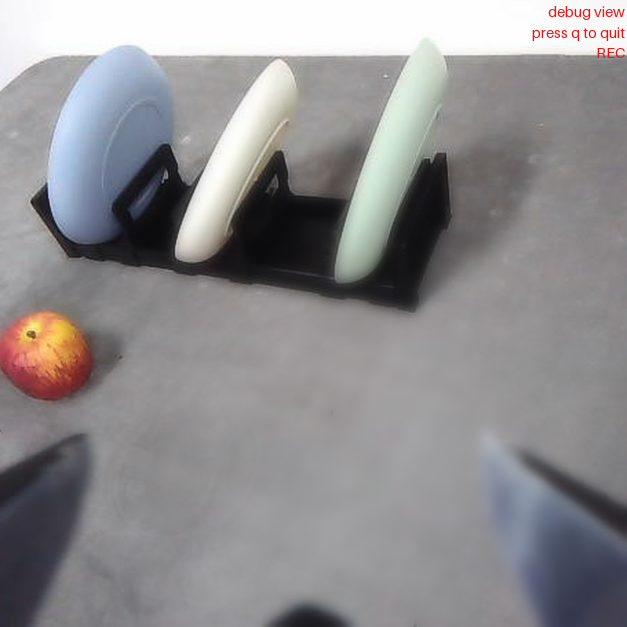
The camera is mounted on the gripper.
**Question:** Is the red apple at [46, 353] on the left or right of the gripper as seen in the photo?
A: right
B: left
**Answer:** B

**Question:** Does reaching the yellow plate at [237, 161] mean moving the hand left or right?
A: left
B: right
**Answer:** A

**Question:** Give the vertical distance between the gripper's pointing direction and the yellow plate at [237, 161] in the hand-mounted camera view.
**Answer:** 1.9 cm up

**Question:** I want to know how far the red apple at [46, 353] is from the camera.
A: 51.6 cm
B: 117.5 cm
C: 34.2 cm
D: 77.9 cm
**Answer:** A

